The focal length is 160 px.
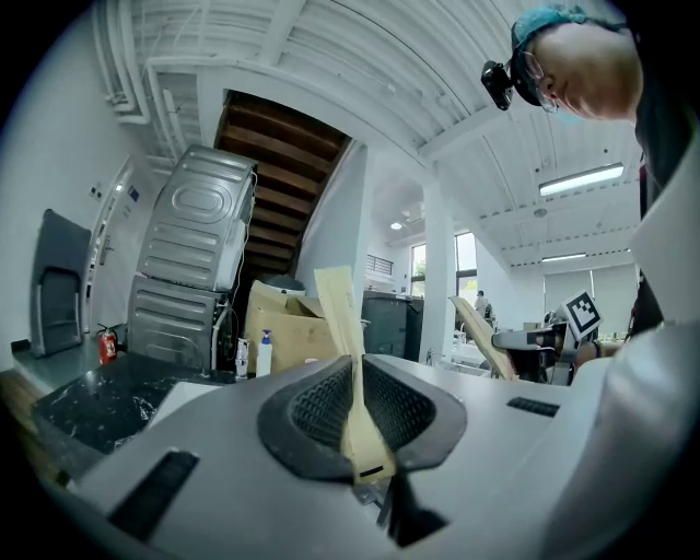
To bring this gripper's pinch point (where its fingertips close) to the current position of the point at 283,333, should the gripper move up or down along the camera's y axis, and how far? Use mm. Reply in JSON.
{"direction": "down", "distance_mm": 179}

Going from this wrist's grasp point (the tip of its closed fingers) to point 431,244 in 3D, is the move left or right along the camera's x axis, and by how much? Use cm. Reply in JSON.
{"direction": "right", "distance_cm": 83.3}

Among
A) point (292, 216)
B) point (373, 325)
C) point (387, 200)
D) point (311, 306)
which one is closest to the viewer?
point (311, 306)

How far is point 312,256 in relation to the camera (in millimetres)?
2072

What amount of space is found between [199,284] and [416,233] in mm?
3924

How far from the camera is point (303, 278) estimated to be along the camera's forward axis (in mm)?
2203

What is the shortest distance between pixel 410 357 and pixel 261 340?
57.92 inches

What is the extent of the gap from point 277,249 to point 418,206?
2.512m

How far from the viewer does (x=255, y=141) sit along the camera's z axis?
116.5cm

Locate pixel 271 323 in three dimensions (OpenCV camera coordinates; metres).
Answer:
(-0.326, 0.186, 0.625)

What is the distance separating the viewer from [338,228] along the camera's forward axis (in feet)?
5.026

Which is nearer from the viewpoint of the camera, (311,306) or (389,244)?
(311,306)

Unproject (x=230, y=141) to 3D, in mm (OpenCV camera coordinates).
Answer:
(-1150, -1293, 1086)

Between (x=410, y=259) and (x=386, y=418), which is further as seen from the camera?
(x=410, y=259)

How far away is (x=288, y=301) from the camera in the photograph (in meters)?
1.164

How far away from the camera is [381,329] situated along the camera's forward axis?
133.0 centimetres

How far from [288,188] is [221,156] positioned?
1002 mm

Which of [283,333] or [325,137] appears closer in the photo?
[283,333]

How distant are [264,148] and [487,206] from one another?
3.233 metres

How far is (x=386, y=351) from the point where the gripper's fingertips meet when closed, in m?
1.377

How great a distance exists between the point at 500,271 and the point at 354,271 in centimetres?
519.1

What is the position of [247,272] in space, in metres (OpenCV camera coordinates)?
(-1.561, -0.074, 2.251)

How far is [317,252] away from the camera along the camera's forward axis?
1921mm

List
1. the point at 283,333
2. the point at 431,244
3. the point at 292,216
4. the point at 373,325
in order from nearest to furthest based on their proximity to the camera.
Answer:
the point at 283,333, the point at 373,325, the point at 431,244, the point at 292,216

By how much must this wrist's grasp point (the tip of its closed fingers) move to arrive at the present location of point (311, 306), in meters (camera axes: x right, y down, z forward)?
(-0.248, 0.119, 0.847)

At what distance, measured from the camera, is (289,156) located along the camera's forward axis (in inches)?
53.95

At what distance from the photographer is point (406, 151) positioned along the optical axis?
4.382 ft
